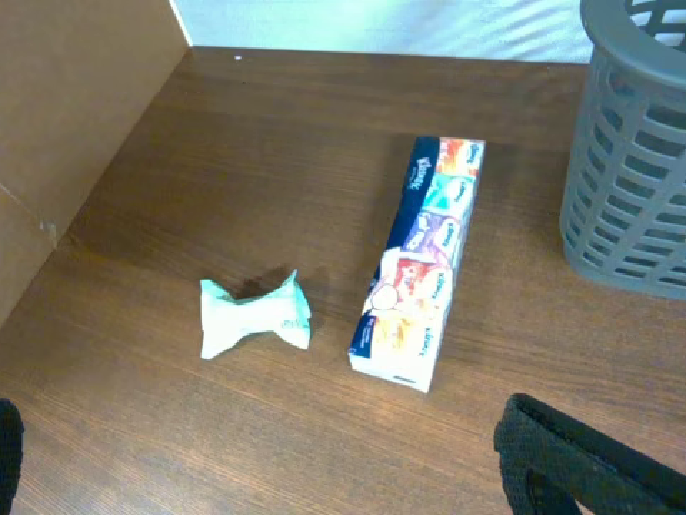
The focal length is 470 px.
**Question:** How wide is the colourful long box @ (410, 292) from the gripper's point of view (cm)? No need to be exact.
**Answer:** Around 7 centimeters, I'd say.

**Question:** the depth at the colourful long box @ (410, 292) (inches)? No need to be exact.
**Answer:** Somewhere near 17 inches.

